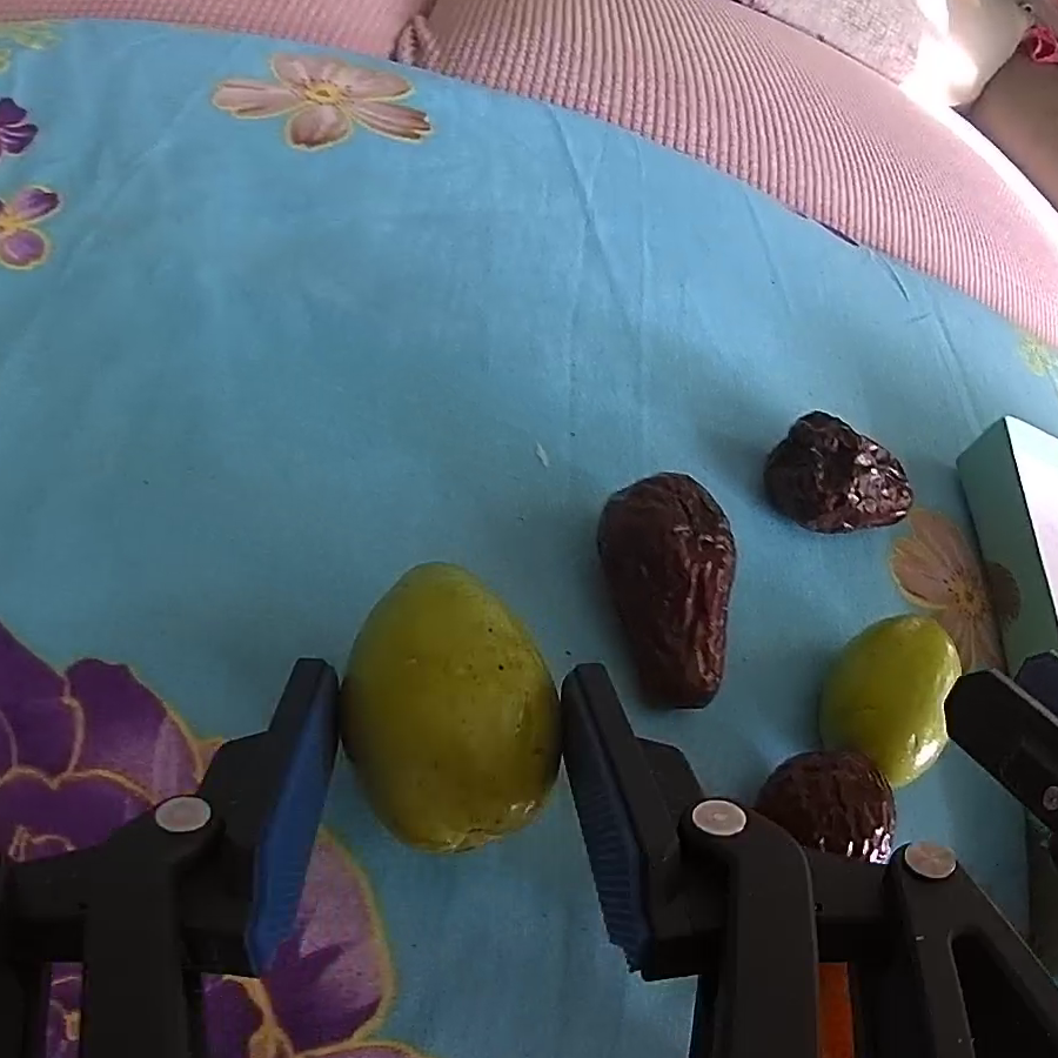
Does the smaller green fruit at column 894, row 696 appear somewhere other than right of the photo's centre?
1) no 2) yes

1

In the camera image, the smaller green fruit at column 894, row 696 is present on which side of the large green fruit at column 448, row 718: left or right?
1) right 2) left

1

Panning which way, right or left, would be a mistake if you want the blue floral cloth at column 193, row 390 centred in the shot?
1) right 2) left

1

To push the blue floral cloth at column 193, row 390 out of the shot without it ever being centred, should the camera turn right or left?
1) right 2) left

1

